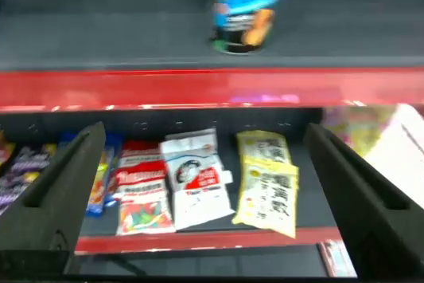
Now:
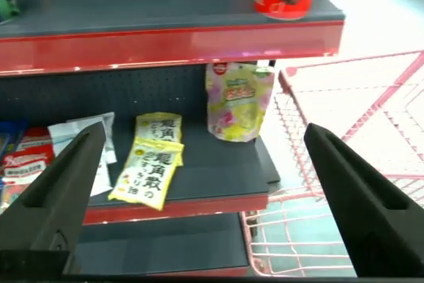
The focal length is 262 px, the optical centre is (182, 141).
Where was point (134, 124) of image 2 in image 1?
[235, 142]
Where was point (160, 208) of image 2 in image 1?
[293, 235]
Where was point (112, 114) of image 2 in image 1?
[213, 130]
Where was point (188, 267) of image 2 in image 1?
out of view
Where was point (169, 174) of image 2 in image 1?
[292, 199]
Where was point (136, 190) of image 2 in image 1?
[264, 215]
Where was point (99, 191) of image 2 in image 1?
[221, 214]
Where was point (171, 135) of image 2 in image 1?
[282, 157]
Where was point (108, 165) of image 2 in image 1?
[226, 186]
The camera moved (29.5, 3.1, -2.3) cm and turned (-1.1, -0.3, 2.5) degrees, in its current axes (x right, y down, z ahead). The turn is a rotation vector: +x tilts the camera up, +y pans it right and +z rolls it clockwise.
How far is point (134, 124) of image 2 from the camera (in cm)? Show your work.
Same point in image 1: (235, 142)
Lens distortion: small
Corrected for the turn = (235, 142) rotated by (1.1, 0.3, -2.5) degrees = (236, 135)
Shift in x = 236 − 134 = 102 px
Pixels from centre = 236 − 182 = 54 px
Depth = (focal length × move right − pixels from centre × move ahead) ÷ shift = (262 × 29.5 − 54 × (-2.3)) ÷ 102 = (7729 − (-124.2)) ÷ 102 = 7853.2 ÷ 102 = 77.0 cm
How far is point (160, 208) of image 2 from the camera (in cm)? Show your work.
Same point in image 1: (293, 235)
Lens distortion: small
Corrected for the turn = (293, 235) rotated by (1.1, 0.3, -2.5) degrees = (298, 225)
Shift in x = 298 − 160 = 138 px
Pixels from centre = 298 − 182 = 116 px
Depth = (focal length × move right − pixels from centre × move ahead) ÷ shift = (262 × 29.5 − 116 × (-2.3)) ÷ 138 = (7729 − (-266.8)) ÷ 138 = 7995.8 ÷ 138 = 57.9 cm
